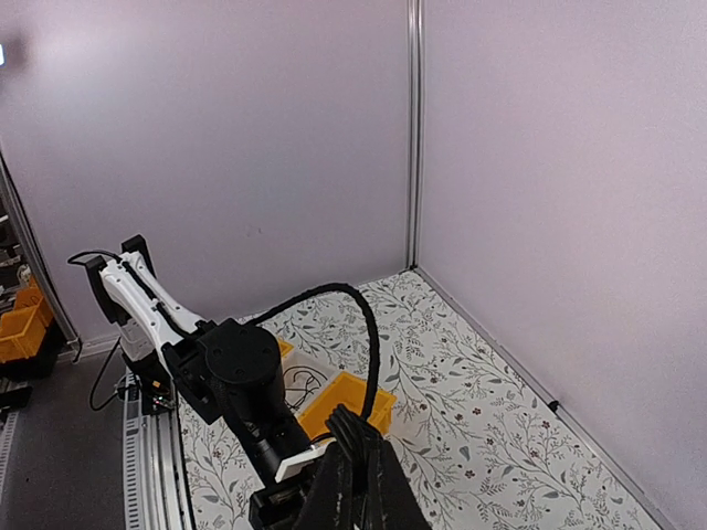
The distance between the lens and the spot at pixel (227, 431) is 0.661 meters.
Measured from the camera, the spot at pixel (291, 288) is 1.055 meters away.
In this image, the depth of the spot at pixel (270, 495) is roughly 0.229 meters.
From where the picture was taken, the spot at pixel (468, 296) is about 0.936 meters away.
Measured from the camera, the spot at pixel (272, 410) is 0.277 meters away.
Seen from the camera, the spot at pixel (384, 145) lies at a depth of 0.958 meters.
